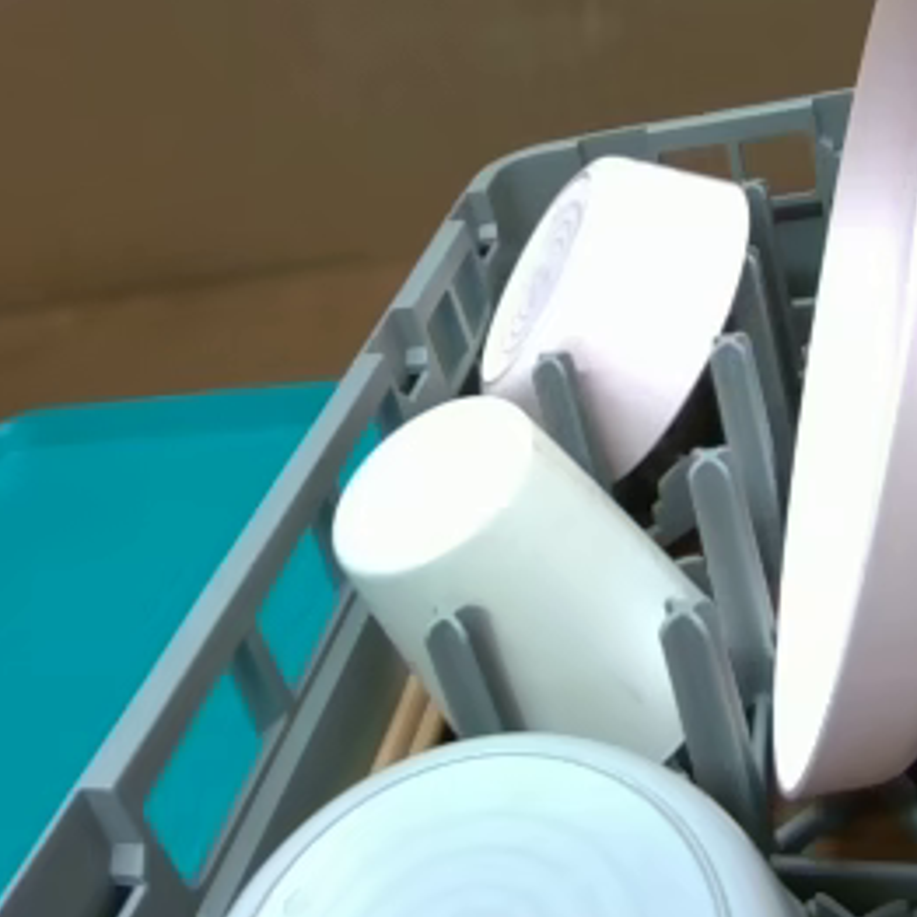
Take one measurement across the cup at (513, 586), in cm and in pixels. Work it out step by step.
Physical size ≈ 10.2 cm
Edges: (376, 449), (673, 746)
Size in pixels = √((673 - 376)² + (746 - 449)²) = 420 px
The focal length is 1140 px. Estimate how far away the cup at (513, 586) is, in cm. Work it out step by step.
Depth = focal length · physical size / size in pixels = 1140 · 10.2 / 420 = 27.7 cm
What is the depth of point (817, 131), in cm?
43.5
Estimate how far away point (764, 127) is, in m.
0.438
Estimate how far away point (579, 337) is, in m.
0.348
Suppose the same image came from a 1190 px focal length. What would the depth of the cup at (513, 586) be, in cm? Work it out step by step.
Depth = focal length · physical size / size in pixels = 1190 · 10.2 / 420 = 28.9 cm
